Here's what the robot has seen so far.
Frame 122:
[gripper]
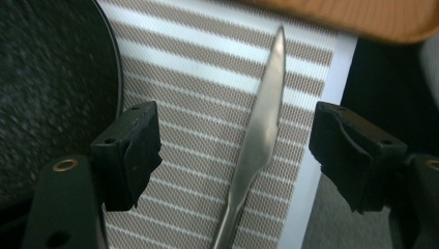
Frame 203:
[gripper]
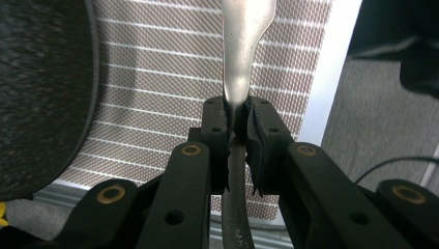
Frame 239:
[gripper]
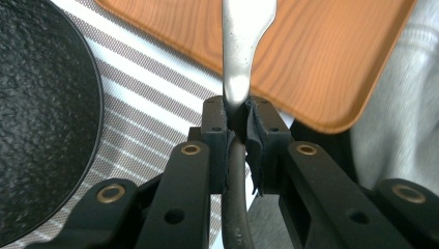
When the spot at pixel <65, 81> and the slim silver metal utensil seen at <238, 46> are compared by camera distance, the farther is the spot at pixel <65, 81>.
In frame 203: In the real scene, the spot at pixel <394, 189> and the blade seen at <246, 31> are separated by 2.8in, point to point.
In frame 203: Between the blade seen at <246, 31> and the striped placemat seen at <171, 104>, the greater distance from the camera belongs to the striped placemat.
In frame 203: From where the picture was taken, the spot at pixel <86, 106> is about 5.2in away.
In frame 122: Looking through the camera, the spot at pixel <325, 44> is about 6.3in away.
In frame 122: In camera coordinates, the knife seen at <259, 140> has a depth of 6.0in.
